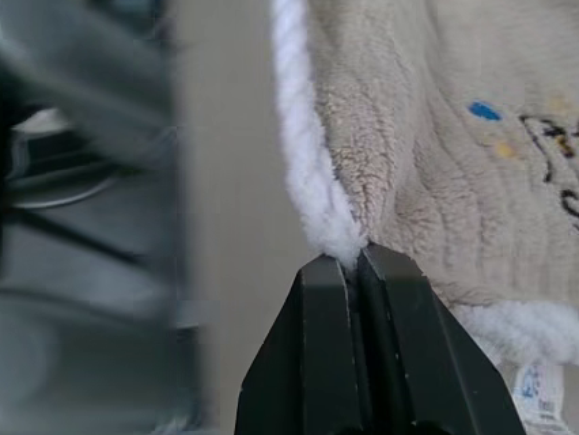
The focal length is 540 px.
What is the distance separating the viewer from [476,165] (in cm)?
13.7

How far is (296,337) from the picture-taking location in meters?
0.071

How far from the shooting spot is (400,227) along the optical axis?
0.110 m

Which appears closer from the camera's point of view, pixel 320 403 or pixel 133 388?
pixel 320 403

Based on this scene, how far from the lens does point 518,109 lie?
15.6 cm

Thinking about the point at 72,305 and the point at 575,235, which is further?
the point at 72,305

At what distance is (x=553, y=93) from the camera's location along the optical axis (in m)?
0.163

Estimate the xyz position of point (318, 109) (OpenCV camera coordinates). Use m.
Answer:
(0.006, -0.020, 0.101)

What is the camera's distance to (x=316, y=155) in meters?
0.096

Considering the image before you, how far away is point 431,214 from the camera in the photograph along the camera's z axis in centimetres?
11.7

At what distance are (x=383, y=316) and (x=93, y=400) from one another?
0.337 metres

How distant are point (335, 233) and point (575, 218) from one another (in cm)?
8.5

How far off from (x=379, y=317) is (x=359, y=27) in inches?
3.00

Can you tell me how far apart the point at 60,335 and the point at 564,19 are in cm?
33.3

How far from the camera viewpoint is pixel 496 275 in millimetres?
120

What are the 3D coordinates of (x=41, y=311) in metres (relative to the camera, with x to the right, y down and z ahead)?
(-0.161, 0.061, 0.349)

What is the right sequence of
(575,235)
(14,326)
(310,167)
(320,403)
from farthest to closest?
(14,326)
(575,235)
(310,167)
(320,403)

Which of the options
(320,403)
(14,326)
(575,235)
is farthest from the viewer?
(14,326)

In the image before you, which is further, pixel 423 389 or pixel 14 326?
pixel 14 326

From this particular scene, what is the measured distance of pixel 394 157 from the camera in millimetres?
107

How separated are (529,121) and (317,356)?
0.391 ft

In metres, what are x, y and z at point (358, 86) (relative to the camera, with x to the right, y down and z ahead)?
(0.014, -0.027, 0.112)

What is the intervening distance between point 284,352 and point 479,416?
2.5cm
